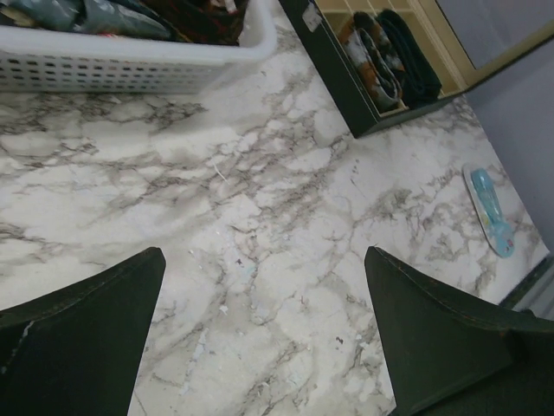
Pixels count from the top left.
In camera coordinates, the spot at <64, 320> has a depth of 80 millimetres.
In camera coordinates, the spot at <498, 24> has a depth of 613 millimetres.
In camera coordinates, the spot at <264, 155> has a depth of 387 millimetres.
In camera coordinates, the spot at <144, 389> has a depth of 261 millimetres.
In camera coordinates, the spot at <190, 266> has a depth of 308 millimetres.
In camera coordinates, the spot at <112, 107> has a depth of 320 millimetres.
